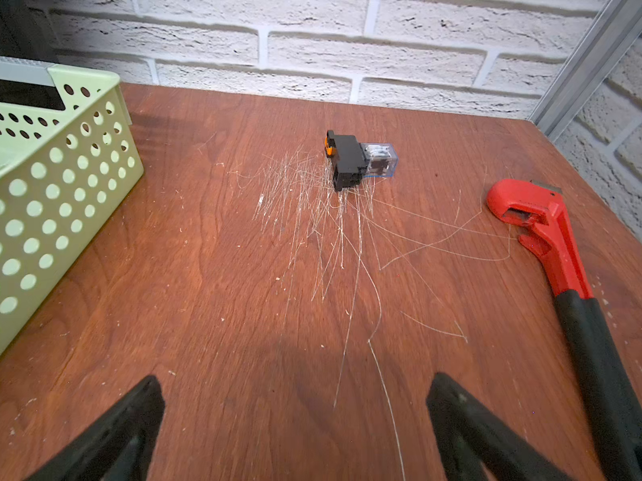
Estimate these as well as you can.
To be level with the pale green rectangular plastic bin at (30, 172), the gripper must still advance 87 millimeters.
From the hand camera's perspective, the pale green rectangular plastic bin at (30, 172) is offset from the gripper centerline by 51 millimeters up.
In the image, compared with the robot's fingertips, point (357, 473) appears lower.
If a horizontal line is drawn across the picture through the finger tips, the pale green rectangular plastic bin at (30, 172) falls above it.
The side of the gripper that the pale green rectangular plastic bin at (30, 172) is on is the left.
